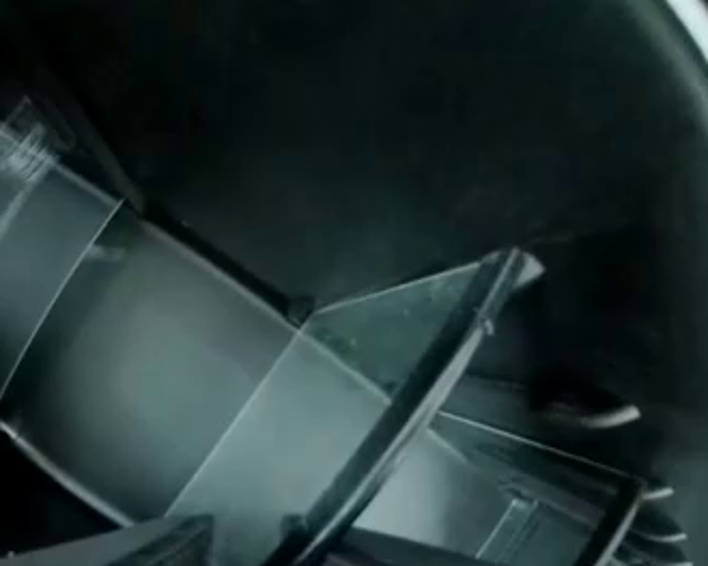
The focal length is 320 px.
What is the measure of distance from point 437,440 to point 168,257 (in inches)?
13.94

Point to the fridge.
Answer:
(452,50)

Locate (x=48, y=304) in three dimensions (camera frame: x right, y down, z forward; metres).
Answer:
(-0.289, 0.006, 0.224)

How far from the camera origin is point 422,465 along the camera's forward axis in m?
0.35

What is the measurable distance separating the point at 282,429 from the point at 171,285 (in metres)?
0.18

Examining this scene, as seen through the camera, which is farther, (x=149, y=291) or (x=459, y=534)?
(x=459, y=534)

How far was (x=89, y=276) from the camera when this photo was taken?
0.24 m

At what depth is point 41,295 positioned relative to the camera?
0.730 feet

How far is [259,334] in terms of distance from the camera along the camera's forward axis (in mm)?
305

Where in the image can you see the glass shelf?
(259,416)

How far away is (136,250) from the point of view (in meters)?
0.27

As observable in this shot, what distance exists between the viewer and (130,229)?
26.5 centimetres

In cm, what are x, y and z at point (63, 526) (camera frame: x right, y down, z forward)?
(-24.3, 20.8, 15.3)

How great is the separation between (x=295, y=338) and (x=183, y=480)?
0.18 meters

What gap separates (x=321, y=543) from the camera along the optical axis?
0.239ft

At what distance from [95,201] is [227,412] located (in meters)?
0.26

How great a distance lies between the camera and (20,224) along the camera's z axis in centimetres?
22.3
